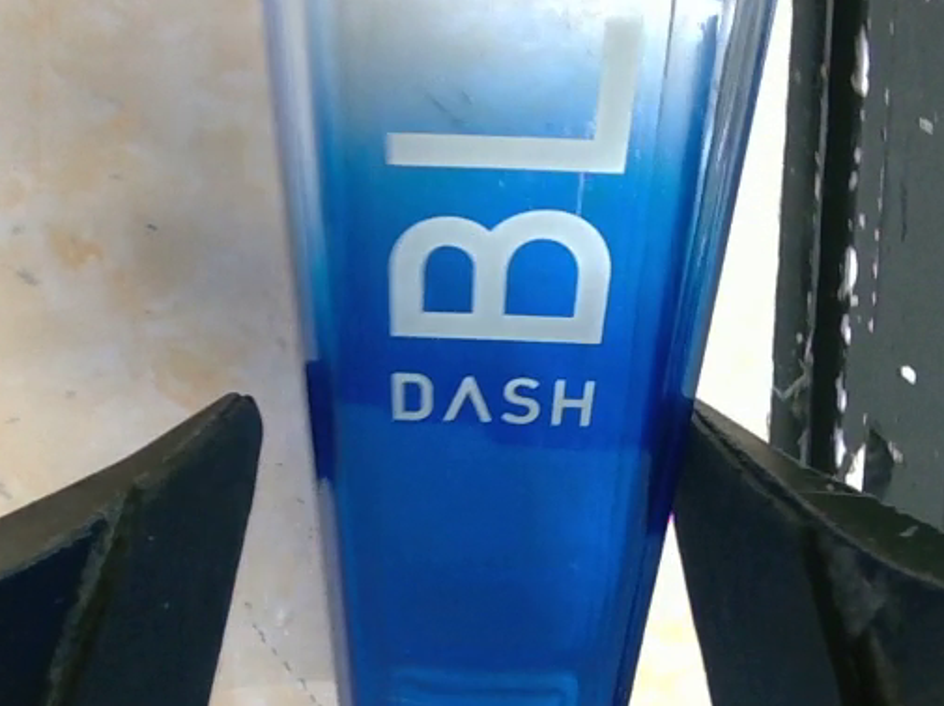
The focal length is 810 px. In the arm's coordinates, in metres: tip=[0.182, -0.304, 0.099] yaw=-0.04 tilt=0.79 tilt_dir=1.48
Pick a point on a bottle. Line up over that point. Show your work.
Bottle: pixel (520, 6)
Going straight down, the gripper lands at: (460, 418)
Error right in the picture ≈ 0.004 m
Error up in the picture ≈ 0.059 m
Picture right, in the arm's axes = (cos(yaw), sin(yaw)) = (cos(-0.04), sin(-0.04)) = (0.999, -0.040)
Picture up, in the arm's axes = (-sin(yaw), cos(yaw)) = (0.040, 0.999)
Move = error right × picture right + error up × picture up = 0.004 × (0.999, -0.040) + 0.059 × (0.040, 0.999) = (0.006, 0.059) m
New position = tip + move = (0.182, -0.304) + (0.006, 0.059) = (0.188, -0.245) m
Length of the move = √(0.006² + 0.059²) = 0.059 m
Already lined up (within 0.02 m)? 0.059 ≥ 0.02, so no
